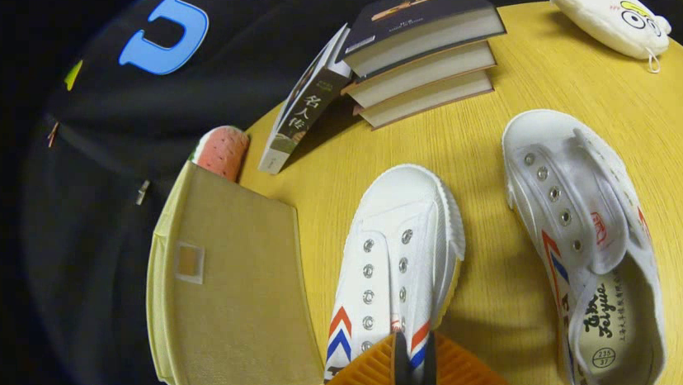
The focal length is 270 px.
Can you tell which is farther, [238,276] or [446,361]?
[238,276]

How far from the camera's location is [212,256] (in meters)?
0.25

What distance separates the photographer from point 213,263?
0.792ft

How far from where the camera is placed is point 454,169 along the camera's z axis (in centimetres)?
25.0

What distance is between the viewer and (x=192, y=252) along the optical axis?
230 mm

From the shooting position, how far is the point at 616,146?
0.14 meters

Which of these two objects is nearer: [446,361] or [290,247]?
[446,361]

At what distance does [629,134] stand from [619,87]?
0.08m

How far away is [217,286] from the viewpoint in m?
0.23

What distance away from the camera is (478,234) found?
20.3cm

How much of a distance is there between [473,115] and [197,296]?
1.141 ft

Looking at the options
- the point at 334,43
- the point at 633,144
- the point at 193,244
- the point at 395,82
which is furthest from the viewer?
the point at 334,43

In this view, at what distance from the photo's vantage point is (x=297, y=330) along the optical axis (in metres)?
0.27

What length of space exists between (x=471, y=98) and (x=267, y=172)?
0.37 m

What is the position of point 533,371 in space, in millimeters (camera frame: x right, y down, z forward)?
(129, 148, 116)

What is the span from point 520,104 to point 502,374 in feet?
0.98

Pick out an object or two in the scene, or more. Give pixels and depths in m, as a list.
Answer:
- beige fabric storage box [229, 293]: 0.235 m

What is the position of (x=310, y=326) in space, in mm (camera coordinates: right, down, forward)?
(-46, 175, 283)
